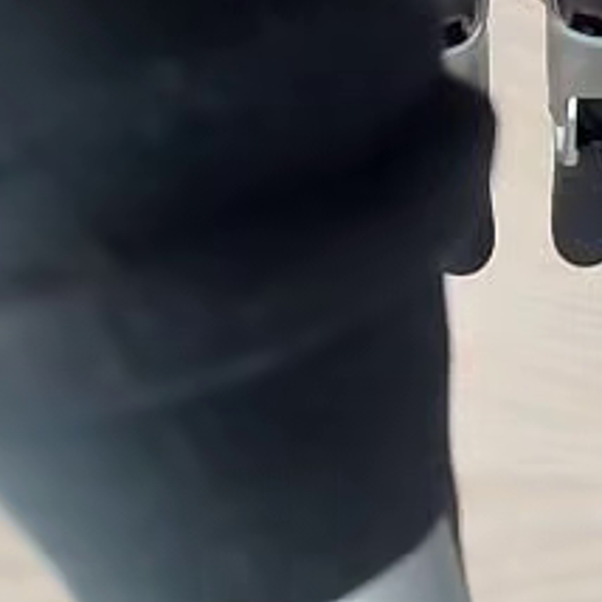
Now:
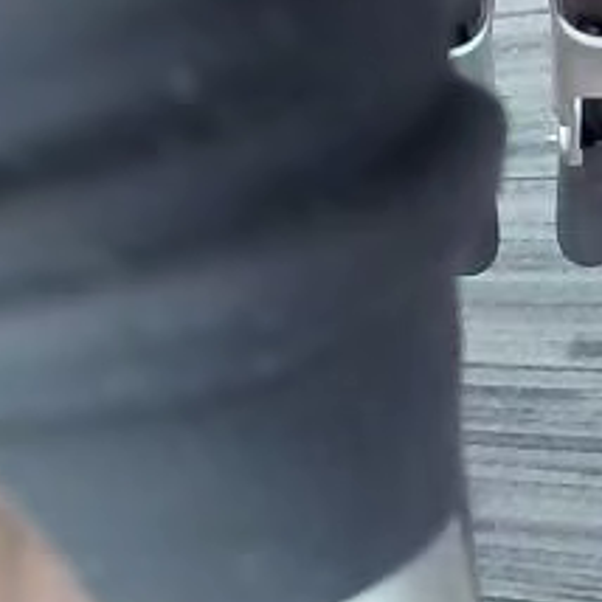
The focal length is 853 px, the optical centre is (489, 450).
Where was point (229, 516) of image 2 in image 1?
on the gripper
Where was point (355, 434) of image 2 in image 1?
on the gripper
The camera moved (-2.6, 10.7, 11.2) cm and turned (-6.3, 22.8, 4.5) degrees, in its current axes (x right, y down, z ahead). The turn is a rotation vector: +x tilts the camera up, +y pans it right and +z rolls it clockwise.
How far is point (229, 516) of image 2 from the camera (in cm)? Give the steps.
Same point in image 1: it moves with the camera, so can't triangulate
Depth ≈ 4.9 cm
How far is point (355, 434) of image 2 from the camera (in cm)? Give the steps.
Same point in image 1: it moves with the camera, so can't triangulate
Depth ≈ 5.0 cm
